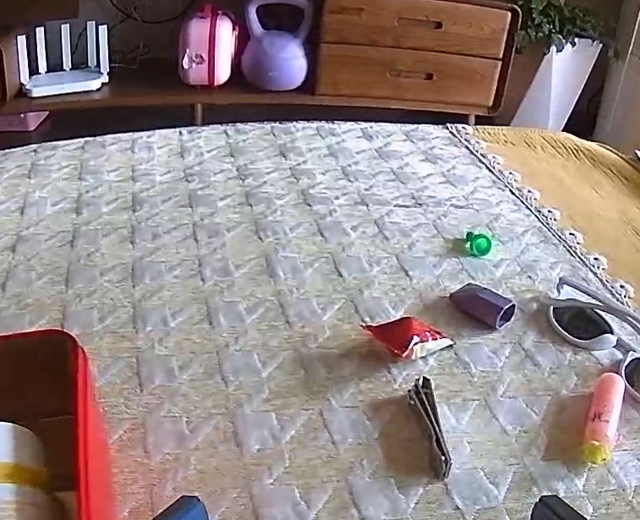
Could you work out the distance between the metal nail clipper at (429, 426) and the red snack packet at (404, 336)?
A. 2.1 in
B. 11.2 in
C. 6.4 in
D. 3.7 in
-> A
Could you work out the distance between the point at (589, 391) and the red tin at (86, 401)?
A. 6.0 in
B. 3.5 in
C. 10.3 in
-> C
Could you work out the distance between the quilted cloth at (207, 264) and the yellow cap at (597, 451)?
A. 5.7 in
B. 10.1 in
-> B
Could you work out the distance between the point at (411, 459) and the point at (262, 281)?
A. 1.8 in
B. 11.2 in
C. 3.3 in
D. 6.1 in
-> D
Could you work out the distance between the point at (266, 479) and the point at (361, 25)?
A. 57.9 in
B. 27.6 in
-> A
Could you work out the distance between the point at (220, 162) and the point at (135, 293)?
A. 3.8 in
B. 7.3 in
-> B
